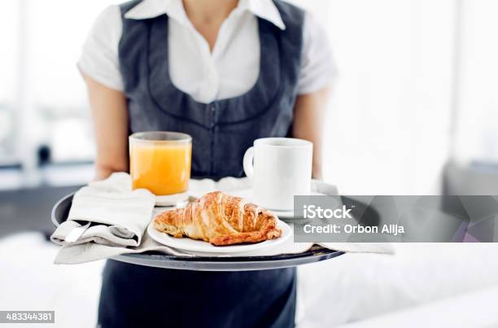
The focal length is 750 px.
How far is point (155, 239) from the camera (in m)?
0.90
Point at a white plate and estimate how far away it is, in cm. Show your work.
Position in the image: (212, 248)
Edge pixels: (152, 238), (289, 237)
Size in the image = sqrt((289 - 152)^2 + (238 - 237)^2) = 137 px
Actual size ≈ 16.1 cm
Distance from the camera = focal length * actual size / size in the image = 750 * 16.1 / 137 = 88.1 cm
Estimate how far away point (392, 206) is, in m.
1.09
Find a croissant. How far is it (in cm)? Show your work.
Position in the image: (220, 220)
Edge pixels: (155, 219), (277, 224)
Size in the image = sqrt((277 - 155)^2 + (224 - 219)^2) = 122 px
Actual size ≈ 15.0 cm
Distance from the camera = focal length * actual size / size in the image = 750 * 15.0 / 122 = 92.2 cm
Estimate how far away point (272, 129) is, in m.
1.28
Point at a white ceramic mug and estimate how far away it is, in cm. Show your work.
Position in the image: (279, 171)
Edge pixels: (268, 208), (288, 137)
Size in the image = sqrt((288 - 268)^2 + (208 - 137)^2) = 74 px
Actual size ≈ 9.8 cm
Distance from the camera = focal length * actual size / size in the image = 750 * 9.8 / 74 = 99.3 cm
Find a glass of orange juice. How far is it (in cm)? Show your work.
Position in the image: (160, 161)
Edge pixels: (137, 133), (184, 191)
Size in the image = sqrt((184 - 137)^2 + (191 - 133)^2) = 75 px
Actual size ≈ 10.8 cm
Distance from the camera = focal length * actual size / size in the image = 750 * 10.8 / 75 = 108.0 cm
